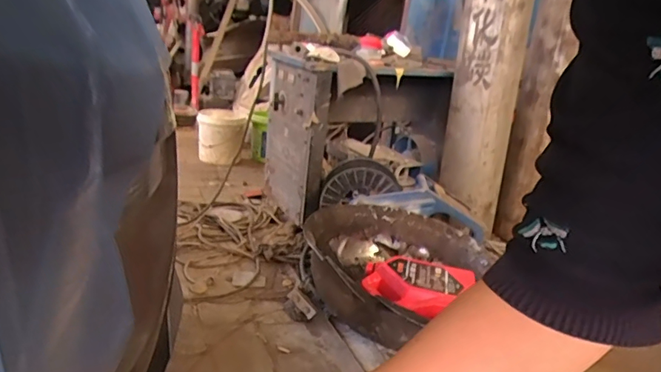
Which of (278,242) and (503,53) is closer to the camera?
(503,53)

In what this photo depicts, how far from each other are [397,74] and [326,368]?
93.8 centimetres

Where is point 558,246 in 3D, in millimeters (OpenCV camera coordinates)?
(136, 36, 285)

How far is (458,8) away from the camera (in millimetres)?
2139

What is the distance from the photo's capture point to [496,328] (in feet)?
0.967

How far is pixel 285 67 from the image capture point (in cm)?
157.7

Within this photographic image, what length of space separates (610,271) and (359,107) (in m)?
1.346

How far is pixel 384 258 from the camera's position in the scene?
1394 mm

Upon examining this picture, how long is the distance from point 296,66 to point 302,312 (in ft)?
2.506

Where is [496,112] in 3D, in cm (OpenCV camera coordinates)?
(53.4, -23.4, 152.9)

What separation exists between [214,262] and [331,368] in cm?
53.9

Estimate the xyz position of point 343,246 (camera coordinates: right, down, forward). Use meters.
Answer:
(0.036, 0.171, 1.335)

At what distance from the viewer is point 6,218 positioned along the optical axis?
20.9cm

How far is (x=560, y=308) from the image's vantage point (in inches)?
11.23

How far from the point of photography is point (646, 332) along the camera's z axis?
28.7 centimetres

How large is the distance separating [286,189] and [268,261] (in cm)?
27.5

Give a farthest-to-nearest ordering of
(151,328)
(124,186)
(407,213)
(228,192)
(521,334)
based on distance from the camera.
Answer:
1. (228,192)
2. (407,213)
3. (151,328)
4. (124,186)
5. (521,334)

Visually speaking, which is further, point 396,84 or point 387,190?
point 396,84

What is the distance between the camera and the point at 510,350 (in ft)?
0.951

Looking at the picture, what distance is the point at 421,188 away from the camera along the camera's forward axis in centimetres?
144.2

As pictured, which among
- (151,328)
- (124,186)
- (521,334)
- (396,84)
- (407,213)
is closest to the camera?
(521,334)

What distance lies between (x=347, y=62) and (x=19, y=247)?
4.348ft

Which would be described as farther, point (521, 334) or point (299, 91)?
point (299, 91)
